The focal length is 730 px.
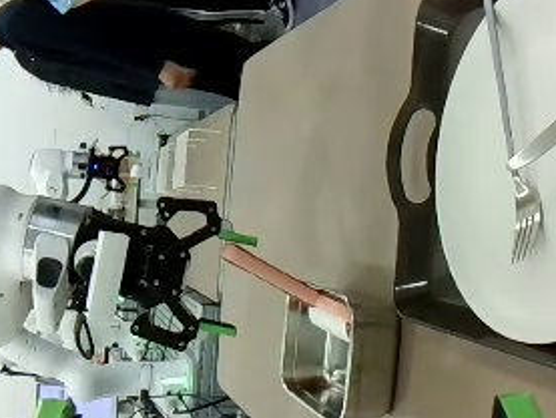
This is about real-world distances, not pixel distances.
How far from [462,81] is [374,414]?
1.066 feet

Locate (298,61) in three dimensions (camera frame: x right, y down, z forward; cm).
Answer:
(2.8, -21.2, 103.3)

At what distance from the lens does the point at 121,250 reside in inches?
24.57

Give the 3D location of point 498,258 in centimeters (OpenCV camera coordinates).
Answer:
(16.1, 3.6, 51.5)

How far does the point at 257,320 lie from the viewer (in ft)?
3.64

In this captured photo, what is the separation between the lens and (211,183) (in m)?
2.23

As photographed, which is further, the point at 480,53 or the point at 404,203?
the point at 404,203

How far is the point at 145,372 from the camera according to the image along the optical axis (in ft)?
7.44

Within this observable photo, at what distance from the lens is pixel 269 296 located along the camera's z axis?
1066 millimetres

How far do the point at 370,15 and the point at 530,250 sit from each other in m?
0.42

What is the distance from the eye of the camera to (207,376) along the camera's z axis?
2236 millimetres

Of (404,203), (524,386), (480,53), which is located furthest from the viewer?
(404,203)

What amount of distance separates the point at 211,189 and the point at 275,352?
1258 millimetres

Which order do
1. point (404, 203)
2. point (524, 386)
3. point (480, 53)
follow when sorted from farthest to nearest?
point (404, 203) > point (480, 53) > point (524, 386)

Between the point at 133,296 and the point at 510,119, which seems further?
the point at 133,296

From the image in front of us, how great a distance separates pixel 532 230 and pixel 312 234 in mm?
463

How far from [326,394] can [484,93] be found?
1.271 feet

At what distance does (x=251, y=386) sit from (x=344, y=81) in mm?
506

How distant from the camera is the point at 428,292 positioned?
633mm

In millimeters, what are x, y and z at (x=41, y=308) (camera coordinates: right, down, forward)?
(-219, 91, 645)

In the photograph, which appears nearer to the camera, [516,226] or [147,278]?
[516,226]

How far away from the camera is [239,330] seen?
118.2cm

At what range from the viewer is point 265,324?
3.503 ft
